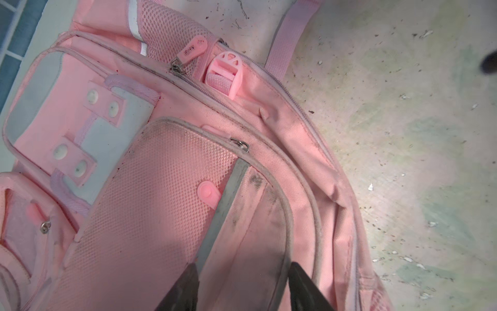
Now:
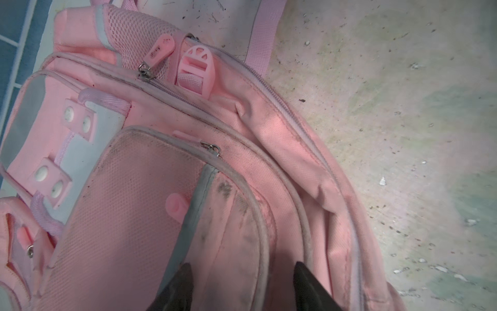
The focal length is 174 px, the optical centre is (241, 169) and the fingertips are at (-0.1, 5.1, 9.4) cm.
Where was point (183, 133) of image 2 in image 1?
[213, 128]
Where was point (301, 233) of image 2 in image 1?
[313, 224]
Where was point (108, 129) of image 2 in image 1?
[138, 117]
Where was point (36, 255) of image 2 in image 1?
[55, 231]
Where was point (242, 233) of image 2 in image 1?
[270, 219]
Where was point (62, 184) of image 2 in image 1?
[86, 164]
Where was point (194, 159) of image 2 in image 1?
[226, 153]
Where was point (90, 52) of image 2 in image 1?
[113, 37]
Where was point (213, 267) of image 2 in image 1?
[240, 247]
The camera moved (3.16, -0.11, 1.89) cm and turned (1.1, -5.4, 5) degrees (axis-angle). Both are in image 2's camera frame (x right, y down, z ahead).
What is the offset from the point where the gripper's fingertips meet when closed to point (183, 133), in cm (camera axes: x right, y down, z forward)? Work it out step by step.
In image 1: (213, 128)
Lens distortion: small
Corrected for the turn = (213, 128) rotated by (-1.1, 5.4, -5) degrees = (226, 134)
Shift in x = 226 − 183 = 43 px
Pixels from centre = 226 − 241 = -15 px
Depth = (focal length × move right − pixels from centre × move ahead) ÷ shift = (174 × 3.16 − (-15) × 1.89) ÷ 43 = (549.84 − (-28.35)) ÷ 43 = 578.19 ÷ 43 = 13.4 cm
Right of the camera ≈ -4.5 cm
Down from the camera ≈ -2.6 cm
From the fingertips = (right, down, depth) − fingertips = (-4.5, -2.6, 13.4) − (-0.1, 5.1, 9.4) = (-4.4, -7.7, 4.0) cm
If I closed now, would that point be between the fingertips? no
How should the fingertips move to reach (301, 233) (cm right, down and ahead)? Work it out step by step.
In image 1: (313, 224)
Lens distortion: small
Corrected for the turn = (313, 224) rotated by (-1.1, 5.4, -5) degrees = (339, 223)
Shift in x = 339 − 301 = 38 px
Pixels from centre = 339 − 241 = 98 px
Depth = (focal length × move right − pixels from centre × move ahead) ÷ shift = (174 × 3.16 − 98 × 1.89) ÷ 38 = (549.84 − 185.22) ÷ 38 = 364.62 ÷ 38 = 9.6 cm
Right of the camera ≈ 3.3 cm
Down from the camera ≈ 3.3 cm
From the fingertips = (right, down, depth) − fingertips = (3.3, 3.3, 9.6) − (-0.1, 5.1, 9.4) = (3.4, -1.8, 0.2) cm
If I closed now, would that point be between the fingertips? maybe
